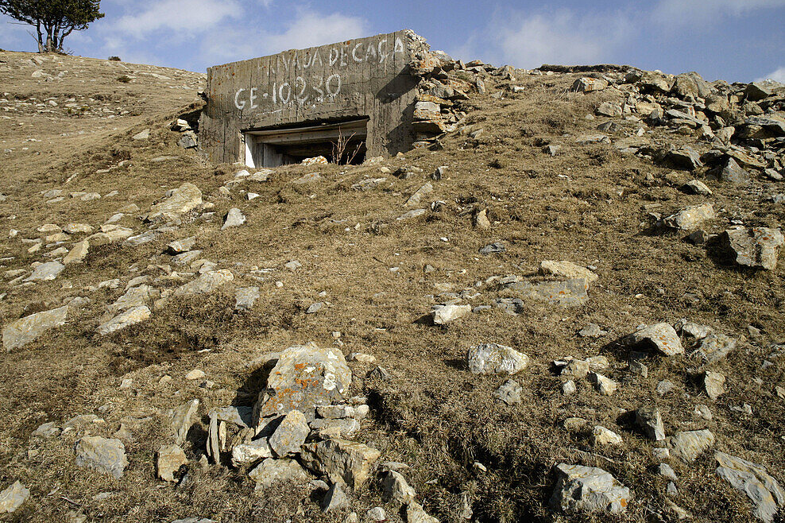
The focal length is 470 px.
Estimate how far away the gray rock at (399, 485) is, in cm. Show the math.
Edge pixels: (398, 472), (398, 503)
Real size ~ 15.3 cm
Size in pixels = 503 - 472 = 31 px
Distance from the camera = focal length * real size / size in pixels = 470 * 15.3 / 31 = 232.0 cm
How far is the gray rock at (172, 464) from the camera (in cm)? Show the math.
Edge pixels: (172, 444), (172, 481)
Real size ~ 21.1 cm
Size in pixels = 481 - 444 = 37 px
Distance from the camera = focal length * real size / size in pixels = 470 * 21.1 / 37 = 268.0 cm
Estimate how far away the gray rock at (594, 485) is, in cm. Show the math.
Edge pixels: (554, 486), (630, 494)
Real size ~ 34.3 cm
Size in pixels = sqrt((630 - 554)**2 + (494 - 486)**2) = 76 px
Distance from the camera = focal length * real size / size in pixels = 470 * 34.3 / 76 = 212.1 cm
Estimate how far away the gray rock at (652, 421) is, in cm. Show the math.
Edge pixels: (653, 407), (653, 440)
Real size ~ 17.4 cm
Size in pixels = 440 - 407 = 33 px
Distance from the camera = focal length * real size / size in pixels = 470 * 17.4 / 33 = 247.8 cm
